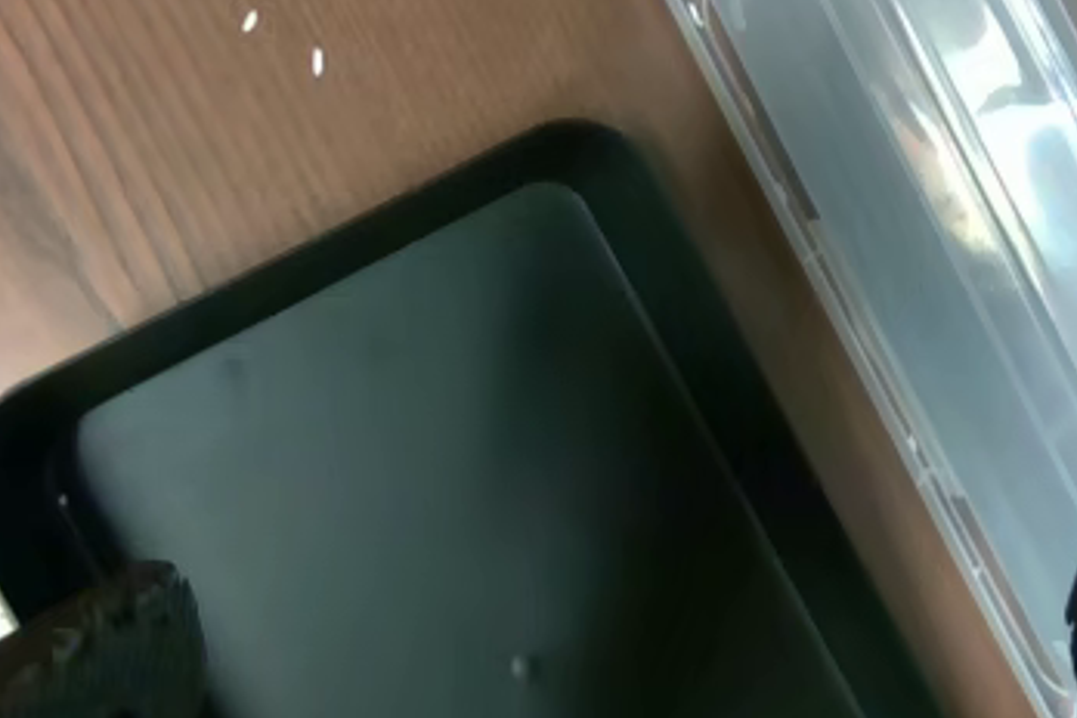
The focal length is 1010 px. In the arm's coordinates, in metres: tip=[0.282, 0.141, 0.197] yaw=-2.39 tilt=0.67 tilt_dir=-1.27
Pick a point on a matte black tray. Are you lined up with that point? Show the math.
Matte black tray: pixel (434, 468)
Spot straight below the gripper: (388, 463)
Gap right in the picture ≈ 0.013 m
Gap up in the picture ≈ -0.002 m
Picture right, in the arm's axes = (cos(yaw), sin(yaw)) = (cos(-2.39), sin(-2.39)) = (-0.731, -0.683)
Picture up, in the arm's axes = (-sin(yaw), cos(yaw)) = (0.683, -0.731)
Move = gap right × picture right + gap up × picture up = 0.013 × (-0.731, -0.683) + (-0.002) × (0.683, -0.731) = (-0.011, -0.007) m
New position = tip + move = (0.282, 0.141) + (-0.011, -0.007) = (0.271, 0.134) m
Length of the move = √((-0.011)² + (-0.007)²) = 0.013 m
Lined up (within 0.02 m)? 0.013 < 0.02, so yes
